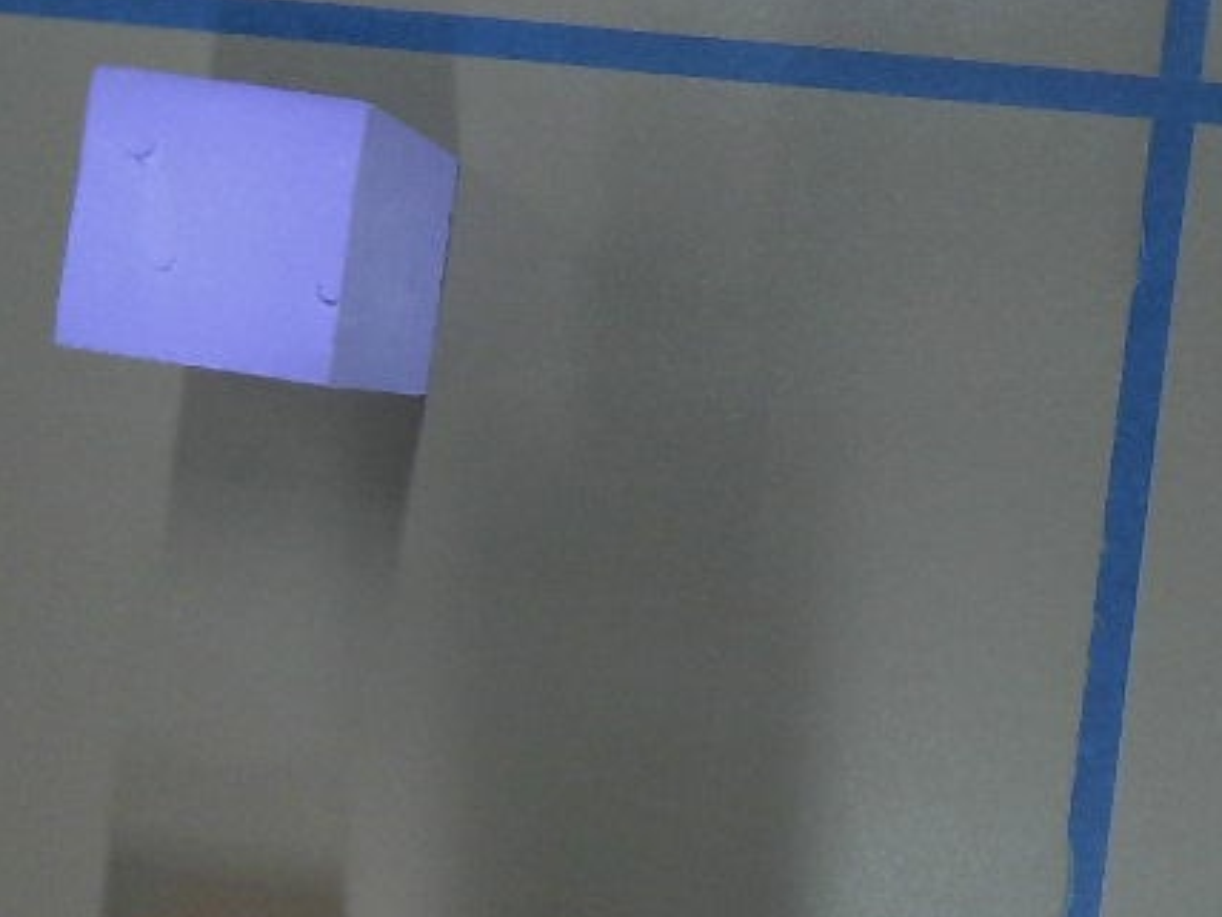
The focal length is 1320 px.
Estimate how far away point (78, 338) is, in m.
0.275
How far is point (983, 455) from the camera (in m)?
0.324
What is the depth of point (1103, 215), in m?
0.322
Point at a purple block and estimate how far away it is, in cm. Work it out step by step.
Position in the image: (261, 227)
Edge pixels: (75, 204), (442, 258)
Size in pixels = √((442 − 75)² + (258 − 204)²) = 371 px
Real size ≈ 8.1 cm
Distance from the camera = focal length × real size ÷ size in pixels = 1320 × 8.1 ÷ 371 = 28.8 cm
